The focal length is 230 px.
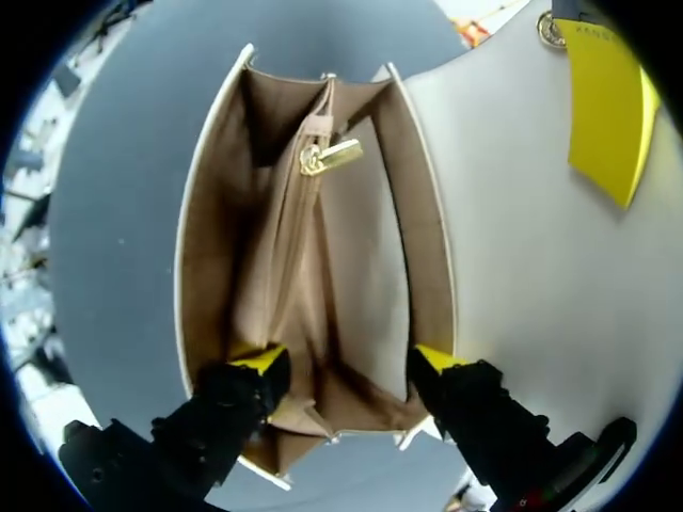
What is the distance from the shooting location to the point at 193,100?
126 millimetres

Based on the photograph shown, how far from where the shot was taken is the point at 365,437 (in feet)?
0.732

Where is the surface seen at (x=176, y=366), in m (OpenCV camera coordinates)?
(-0.151, 0.087, 0.137)

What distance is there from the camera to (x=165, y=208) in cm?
13.0

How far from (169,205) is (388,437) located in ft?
1.177

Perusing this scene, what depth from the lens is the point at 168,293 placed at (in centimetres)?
13.5

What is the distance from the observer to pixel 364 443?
0.734ft

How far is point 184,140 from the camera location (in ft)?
0.425

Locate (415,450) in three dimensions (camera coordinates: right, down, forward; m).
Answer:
(0.104, 0.306, 0.270)

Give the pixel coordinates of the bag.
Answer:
[213, 235]

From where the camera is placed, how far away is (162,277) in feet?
0.435

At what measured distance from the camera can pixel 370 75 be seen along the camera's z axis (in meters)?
0.200

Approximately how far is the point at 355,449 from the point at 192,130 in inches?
15.25
